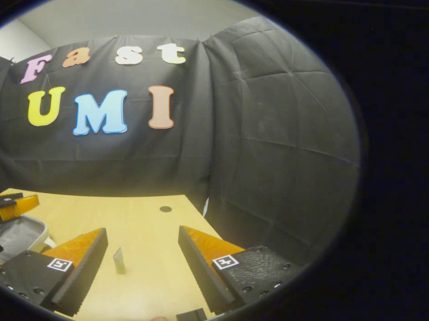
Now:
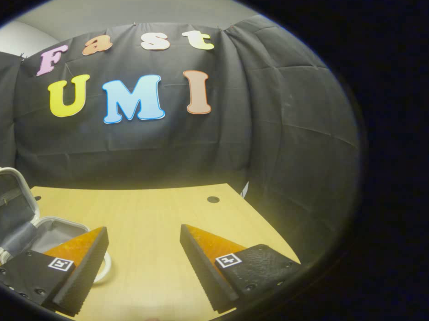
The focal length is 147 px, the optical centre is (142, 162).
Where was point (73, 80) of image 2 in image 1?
[50, 91]
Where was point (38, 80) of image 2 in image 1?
[21, 88]
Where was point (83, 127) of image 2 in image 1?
[55, 136]
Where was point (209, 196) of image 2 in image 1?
[162, 206]
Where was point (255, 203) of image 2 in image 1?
[216, 213]
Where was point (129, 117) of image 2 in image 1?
[95, 130]
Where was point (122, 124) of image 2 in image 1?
[88, 136]
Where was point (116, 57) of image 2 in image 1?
[91, 71]
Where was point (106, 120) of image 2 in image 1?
[75, 132]
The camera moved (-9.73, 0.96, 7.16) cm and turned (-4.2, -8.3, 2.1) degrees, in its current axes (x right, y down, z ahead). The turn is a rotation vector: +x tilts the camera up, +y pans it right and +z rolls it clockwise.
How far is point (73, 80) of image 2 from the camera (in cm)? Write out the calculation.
Match in image 1: (50, 91)
Lens distortion: too large to triangulate
Depth ≈ 75.0 cm
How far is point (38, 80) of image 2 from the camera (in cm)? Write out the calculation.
Match in image 1: (21, 88)
Lens distortion: too large to triangulate
Depth ≈ 75.8 cm
